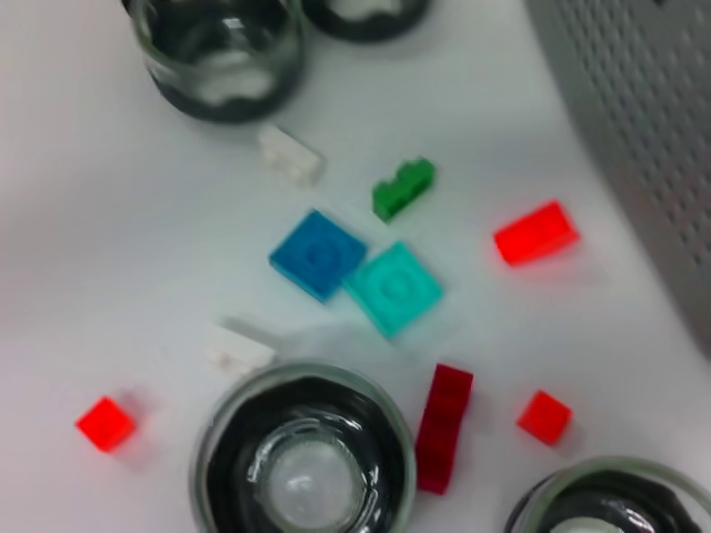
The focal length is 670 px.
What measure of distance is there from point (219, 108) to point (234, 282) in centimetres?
8.4

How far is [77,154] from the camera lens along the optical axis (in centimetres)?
32.6

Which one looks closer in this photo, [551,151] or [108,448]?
[108,448]

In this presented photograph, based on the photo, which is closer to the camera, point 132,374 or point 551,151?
point 132,374

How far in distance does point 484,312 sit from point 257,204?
0.117 metres

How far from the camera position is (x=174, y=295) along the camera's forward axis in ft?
0.977

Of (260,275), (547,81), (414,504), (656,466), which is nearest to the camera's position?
(656,466)

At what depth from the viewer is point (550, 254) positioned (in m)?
0.309

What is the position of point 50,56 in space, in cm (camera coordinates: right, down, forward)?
(-16.1, -11.0, 35.0)

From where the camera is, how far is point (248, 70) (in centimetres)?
30.7

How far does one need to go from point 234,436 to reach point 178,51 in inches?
7.57

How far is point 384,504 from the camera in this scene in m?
0.257

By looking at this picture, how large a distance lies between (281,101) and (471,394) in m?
0.169

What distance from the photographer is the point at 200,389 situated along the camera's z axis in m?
0.281

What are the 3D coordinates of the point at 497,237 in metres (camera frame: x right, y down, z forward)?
(0.060, -0.014, 0.303)

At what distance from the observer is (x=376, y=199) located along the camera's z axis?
0.304 m

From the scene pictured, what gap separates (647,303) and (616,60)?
10.6cm

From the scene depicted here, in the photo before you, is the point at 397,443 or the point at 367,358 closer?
the point at 397,443

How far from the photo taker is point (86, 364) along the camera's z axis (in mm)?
285

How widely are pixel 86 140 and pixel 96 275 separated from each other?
0.241 ft

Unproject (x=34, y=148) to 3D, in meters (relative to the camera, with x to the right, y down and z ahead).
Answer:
(-0.158, -0.058, 0.328)

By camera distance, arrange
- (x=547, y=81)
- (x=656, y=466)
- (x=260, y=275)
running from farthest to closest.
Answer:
1. (x=547, y=81)
2. (x=260, y=275)
3. (x=656, y=466)

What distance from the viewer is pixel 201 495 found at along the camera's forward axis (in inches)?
9.50
